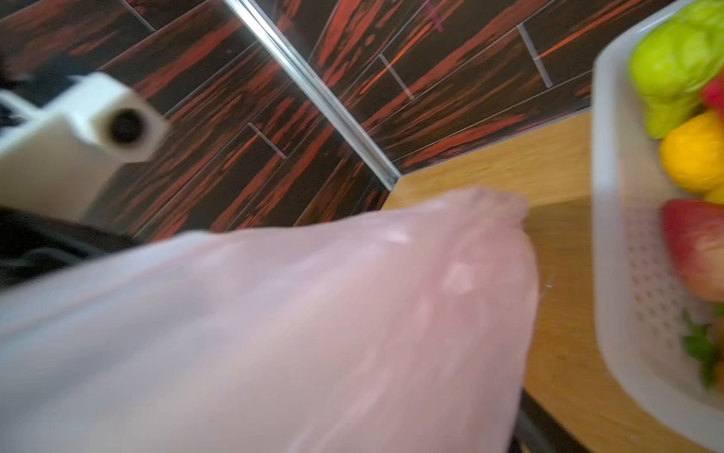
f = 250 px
What direction, left or right, puts the gripper in line with the white perforated basket at pixel (x=642, y=298)?
[a] right
[b] left
-> [a] right
Can you tell how far the white perforated basket at pixel (x=642, y=298) is from the camera?
[a] 7.7 centimetres
[b] 14.3 centimetres
-> [b] 14.3 centimetres
